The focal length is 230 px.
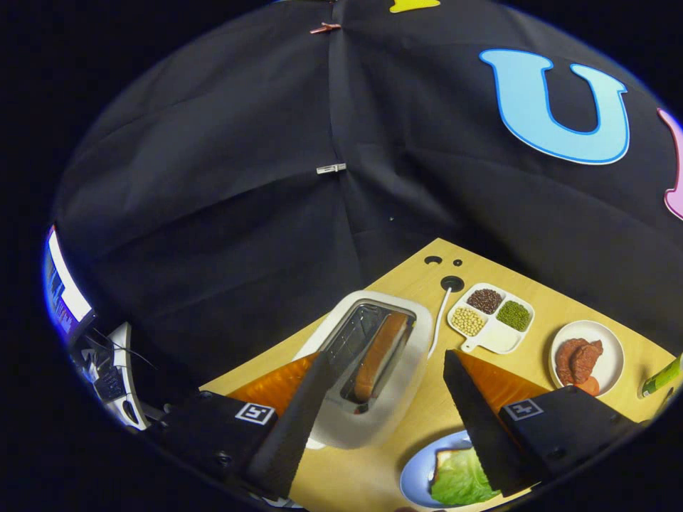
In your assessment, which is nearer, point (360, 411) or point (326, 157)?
point (360, 411)

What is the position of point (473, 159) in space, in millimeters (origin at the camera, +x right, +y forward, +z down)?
(297, 444, -271)

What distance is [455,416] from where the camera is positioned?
8.98 inches

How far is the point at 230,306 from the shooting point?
732mm

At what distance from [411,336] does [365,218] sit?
2.211 feet

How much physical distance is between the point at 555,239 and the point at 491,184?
213 millimetres

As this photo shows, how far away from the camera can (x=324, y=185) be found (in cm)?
77.1

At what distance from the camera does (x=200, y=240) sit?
23.79 inches

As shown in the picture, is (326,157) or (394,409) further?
(326,157)

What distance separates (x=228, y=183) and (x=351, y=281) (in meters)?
0.647

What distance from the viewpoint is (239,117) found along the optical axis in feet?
1.645

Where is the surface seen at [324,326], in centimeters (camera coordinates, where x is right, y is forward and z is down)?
(-2.2, 26.0, 9.3)

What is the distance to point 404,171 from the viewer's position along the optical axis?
651mm

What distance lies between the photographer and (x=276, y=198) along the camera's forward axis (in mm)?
691

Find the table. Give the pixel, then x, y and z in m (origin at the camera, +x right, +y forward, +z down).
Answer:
(568, 306), at (0.484, 0.315, 0.124)

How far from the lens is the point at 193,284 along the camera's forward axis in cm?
63.7

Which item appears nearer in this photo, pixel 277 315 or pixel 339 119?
pixel 339 119

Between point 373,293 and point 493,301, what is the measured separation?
0.275 m
